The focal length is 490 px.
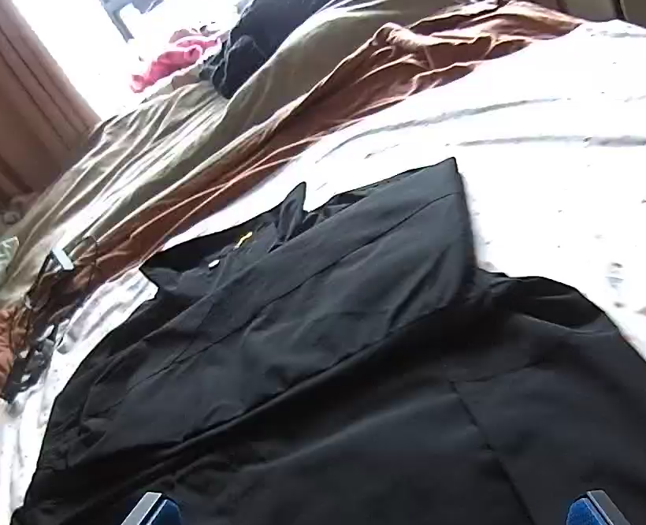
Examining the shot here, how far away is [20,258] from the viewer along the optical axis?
1072 mm

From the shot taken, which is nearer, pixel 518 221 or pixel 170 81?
pixel 518 221

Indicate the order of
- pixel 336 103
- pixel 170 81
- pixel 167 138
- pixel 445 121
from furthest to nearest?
pixel 170 81 → pixel 167 138 → pixel 336 103 → pixel 445 121

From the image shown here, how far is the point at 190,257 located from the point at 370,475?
44.6cm

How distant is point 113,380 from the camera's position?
0.49 m

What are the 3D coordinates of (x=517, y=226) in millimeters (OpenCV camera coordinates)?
(152, -33, 364)

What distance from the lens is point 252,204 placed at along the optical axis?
2.257 ft

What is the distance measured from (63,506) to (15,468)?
9.13 inches

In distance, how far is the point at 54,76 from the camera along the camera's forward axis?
1309mm

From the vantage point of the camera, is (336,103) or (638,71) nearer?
(638,71)

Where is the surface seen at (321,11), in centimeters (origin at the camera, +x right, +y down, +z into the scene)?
(-1.8, -59.7, 103.6)

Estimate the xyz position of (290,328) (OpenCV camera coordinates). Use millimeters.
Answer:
(-26, 51, 379)

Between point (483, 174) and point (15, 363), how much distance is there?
2.742 ft

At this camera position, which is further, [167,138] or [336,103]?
[167,138]

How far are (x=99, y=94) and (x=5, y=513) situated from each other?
1400 mm

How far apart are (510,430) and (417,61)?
71.0 centimetres

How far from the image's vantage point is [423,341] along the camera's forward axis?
0.958 ft

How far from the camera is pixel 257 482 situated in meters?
0.27

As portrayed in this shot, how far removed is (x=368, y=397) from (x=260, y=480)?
8.4cm

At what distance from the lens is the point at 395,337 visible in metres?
0.30

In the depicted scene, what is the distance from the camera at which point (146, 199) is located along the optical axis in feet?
2.96

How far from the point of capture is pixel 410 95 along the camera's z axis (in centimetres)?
70.2

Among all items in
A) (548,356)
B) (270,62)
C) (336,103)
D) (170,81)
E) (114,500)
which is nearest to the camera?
(548,356)
